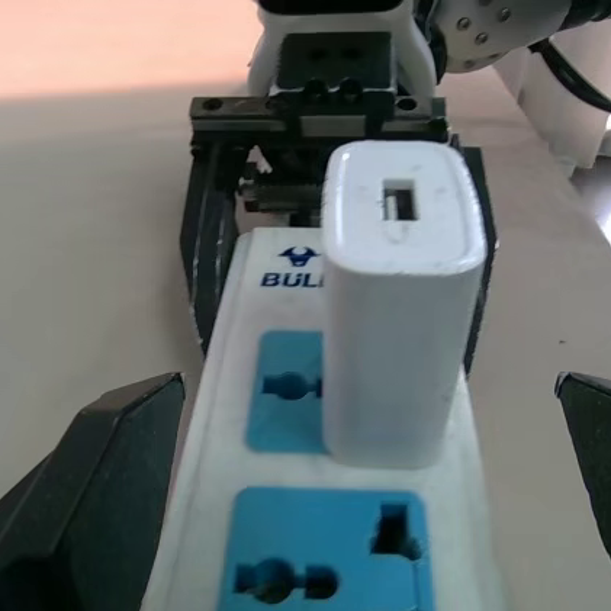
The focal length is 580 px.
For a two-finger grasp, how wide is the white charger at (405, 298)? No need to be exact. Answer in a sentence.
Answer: The width across the white charger at (405, 298) works out to 2 cm.
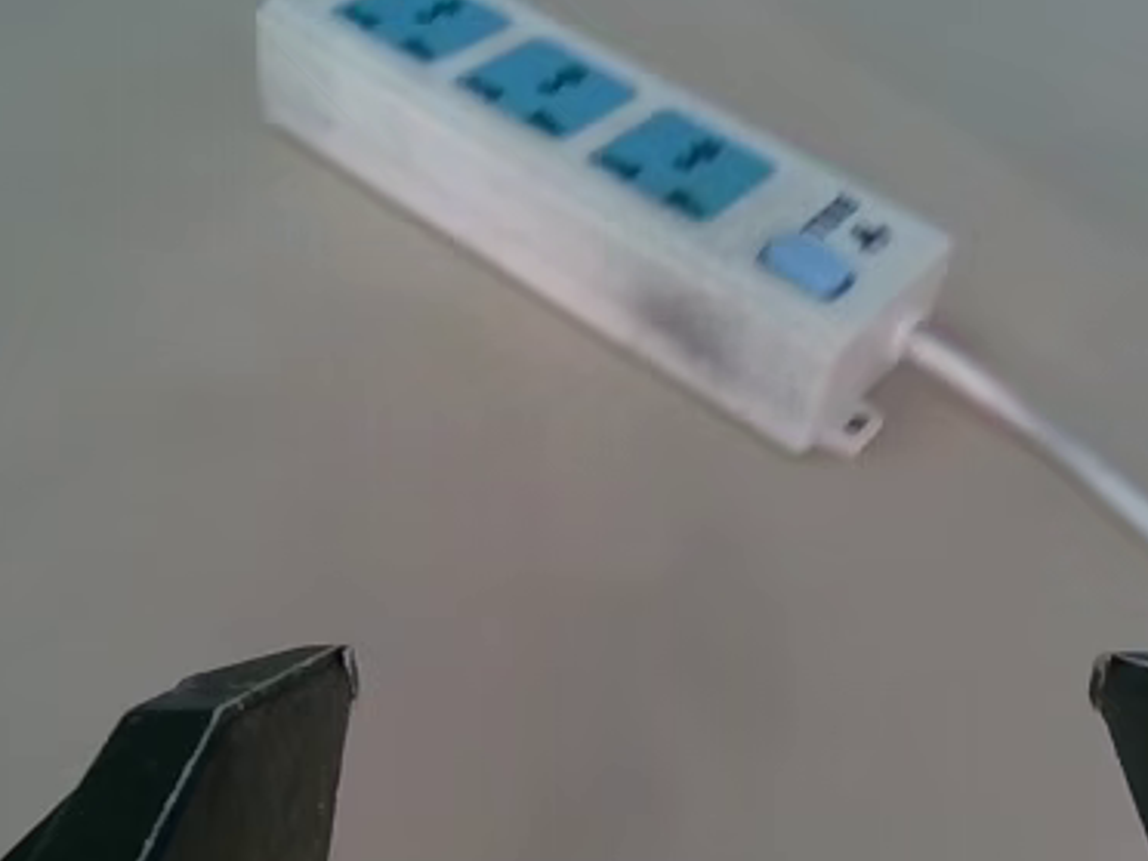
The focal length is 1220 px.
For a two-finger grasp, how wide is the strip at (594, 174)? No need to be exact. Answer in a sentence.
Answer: The width across the strip at (594, 174) works out to 6 cm.
